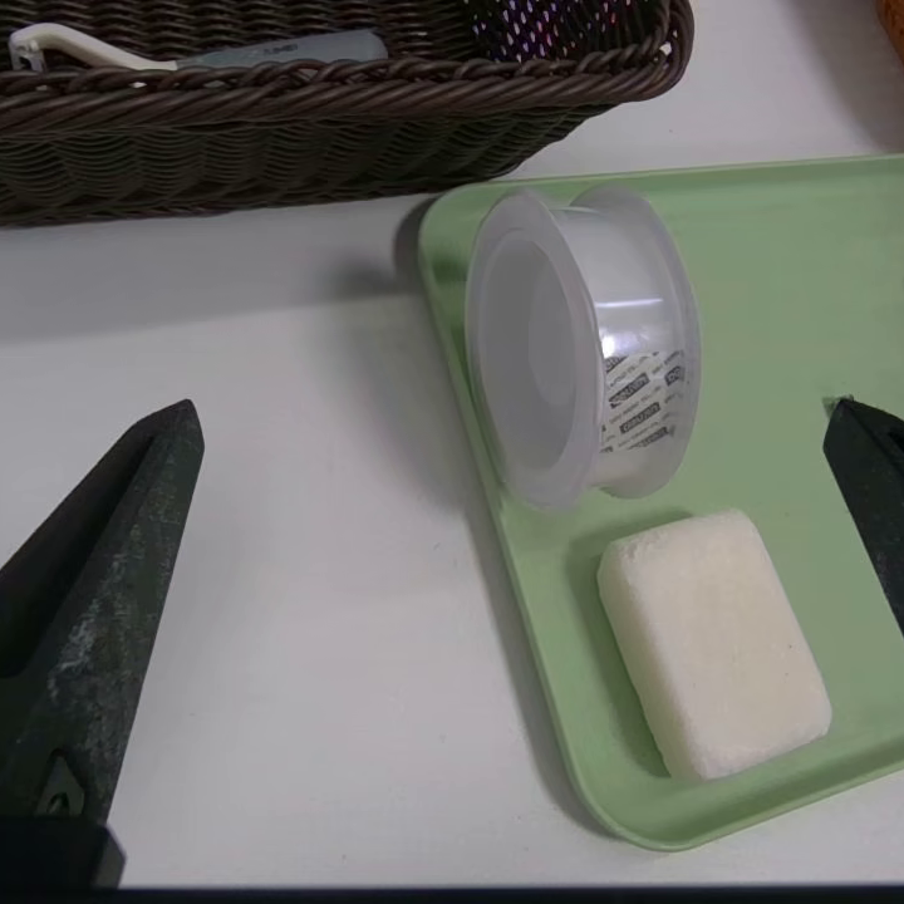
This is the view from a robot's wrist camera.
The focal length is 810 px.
Q1. Splitting the photo down the middle, which half would be safe to throw away if the part of the dark brown basket at column 186, row 113 is needed, left or right?
A1. Right.

Q2. Would lifting the white soap bar at column 712, row 639 straight up in the picture leave it on the right side of the image?
A2. Yes.

Q3. Imagine wiping the image blank with a sideways stroke beginning at the left border. Does the white soap bar at column 712, row 639 vanish ahead of the centre point?
A3. No.

